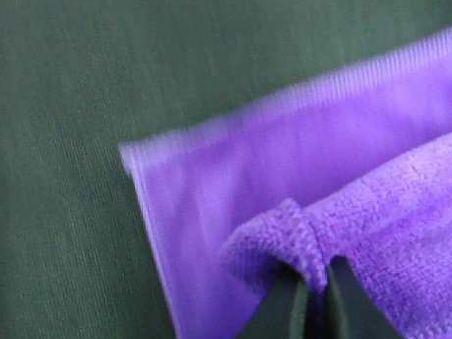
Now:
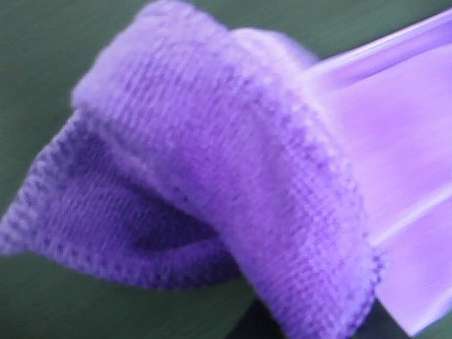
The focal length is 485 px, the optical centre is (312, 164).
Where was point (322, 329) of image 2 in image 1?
moved
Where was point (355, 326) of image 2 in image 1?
on the gripper
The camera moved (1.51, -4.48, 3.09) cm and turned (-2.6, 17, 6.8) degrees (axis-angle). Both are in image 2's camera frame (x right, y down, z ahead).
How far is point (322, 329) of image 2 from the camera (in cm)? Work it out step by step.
Same point in image 1: it moved, so can't triangulate
Estimated depth ≈ 8.9 cm
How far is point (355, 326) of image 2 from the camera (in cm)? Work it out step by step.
Same point in image 1: it moves with the camera, so can't triangulate
Estimated depth ≈ 8.4 cm
